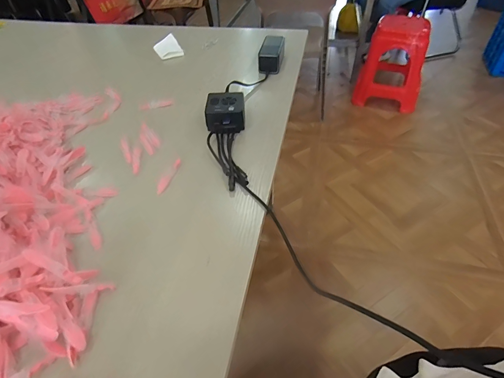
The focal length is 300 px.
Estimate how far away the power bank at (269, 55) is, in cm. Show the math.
Edges: (273, 35), (269, 74)
Actual span ≈ 10.5 cm
Span in pixels = sqrt((273 - 269)^2 + (74 - 35)^2) = 39 px
Distance = focal length * actual span / span in pixels = 300 * 10.5 / 39 = 80.8 cm
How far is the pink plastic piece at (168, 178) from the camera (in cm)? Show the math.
Edges: (180, 158), (157, 194)
Actual span ≈ 7.2 cm
Span in pixels = sqrt((180 - 157)^2 + (194 - 158)^2) = 43 px
Distance = focal length * actual span / span in pixels = 300 * 7.2 / 43 = 50.2 cm
